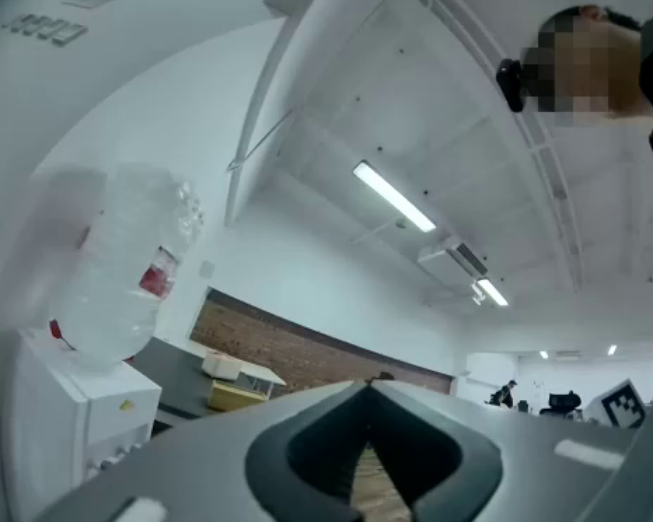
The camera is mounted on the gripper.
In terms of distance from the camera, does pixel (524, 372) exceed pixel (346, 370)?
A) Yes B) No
A)
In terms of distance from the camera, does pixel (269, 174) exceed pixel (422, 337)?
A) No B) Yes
A)
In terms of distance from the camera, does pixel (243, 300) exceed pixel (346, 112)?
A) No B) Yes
B)
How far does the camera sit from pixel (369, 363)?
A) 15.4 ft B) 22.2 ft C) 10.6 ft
C)
